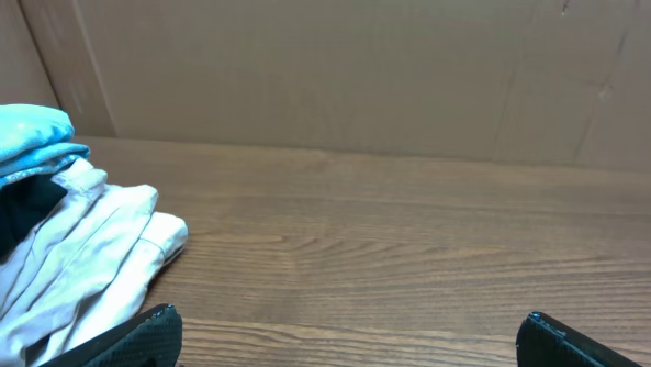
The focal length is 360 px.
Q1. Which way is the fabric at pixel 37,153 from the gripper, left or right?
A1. Left.

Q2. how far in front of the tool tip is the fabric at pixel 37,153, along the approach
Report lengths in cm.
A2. ~19.5 cm.

